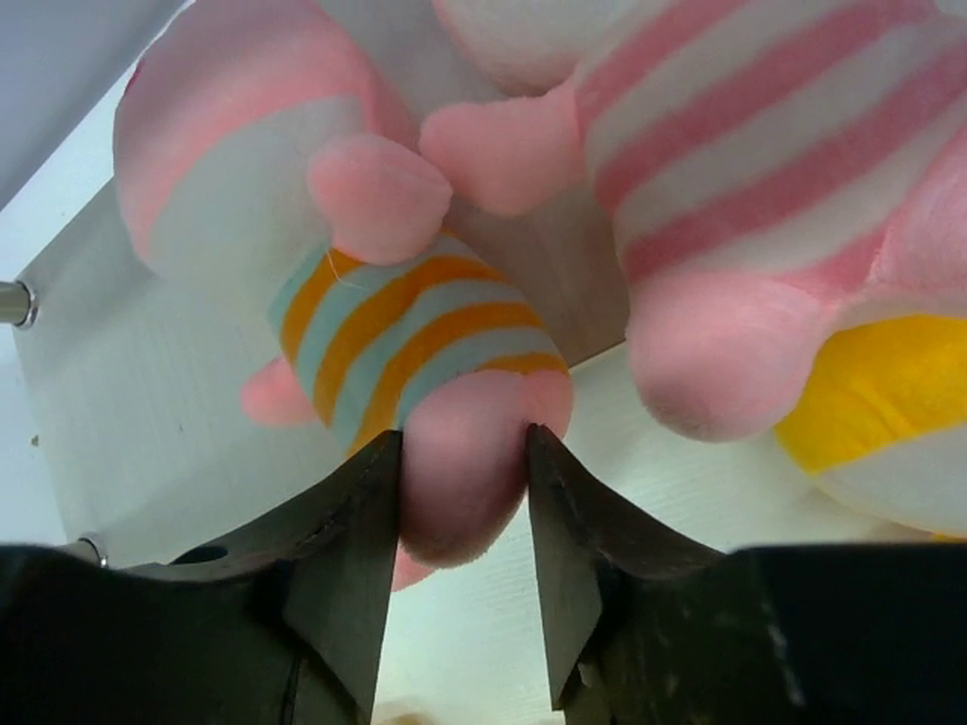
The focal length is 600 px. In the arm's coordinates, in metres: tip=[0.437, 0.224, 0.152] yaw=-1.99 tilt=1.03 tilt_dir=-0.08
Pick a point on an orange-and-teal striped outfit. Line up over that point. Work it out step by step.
Orange-and-teal striped outfit: at (410, 334)
Where the gripper would land: (465, 443)
Gap right in the image ≈ -0.009 m
Gap up in the image ≈ 0.027 m
Image right, in the arm's axes = (cos(yaw), sin(yaw)) = (cos(-1.99), sin(-1.99)) = (-0.407, -0.913)
Image up, in the arm's axes = (-sin(yaw), cos(yaw)) = (0.913, -0.407)
Move = gap right × image right + gap up × image up = -0.009 × (-0.407, -0.913) + 0.027 × (0.913, -0.407) = (0.028, -0.003) m
New position = tip + move = (0.437, 0.224) + (0.028, -0.003) = (0.465, 0.221) m
Distance to move = √(0.028² + (-0.003)²) = 0.028 m
Lined up before moving (within 0.02 m)? 0.028 ≥ 0.02, so no
